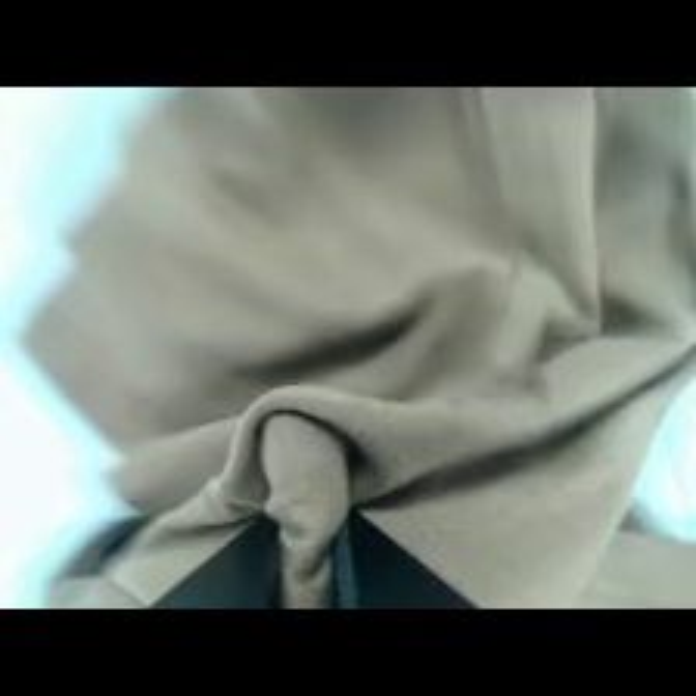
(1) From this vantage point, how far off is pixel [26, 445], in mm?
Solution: 274
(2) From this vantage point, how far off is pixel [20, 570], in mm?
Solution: 281
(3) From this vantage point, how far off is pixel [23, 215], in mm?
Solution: 254
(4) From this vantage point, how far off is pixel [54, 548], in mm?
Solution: 277
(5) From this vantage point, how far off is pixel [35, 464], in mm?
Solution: 274
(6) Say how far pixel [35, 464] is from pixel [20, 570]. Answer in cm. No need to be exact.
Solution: 4
